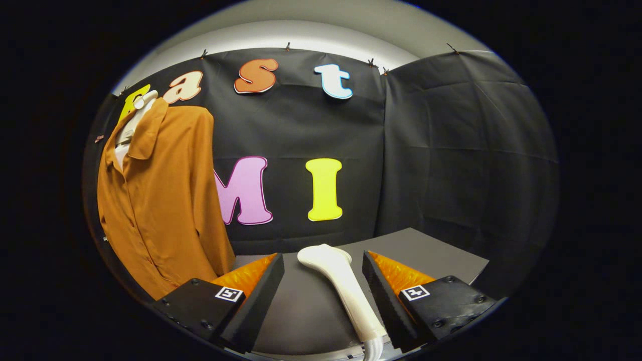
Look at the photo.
How far away does the tabletop @ (426, 250) sit from the point where this was shot? Answer: 30.3 cm.
How far does the camera sit from the point at (409, 139)? Answer: 77.2 cm.
How far does the camera sit from the point at (306, 72)? Answer: 62.6 cm.
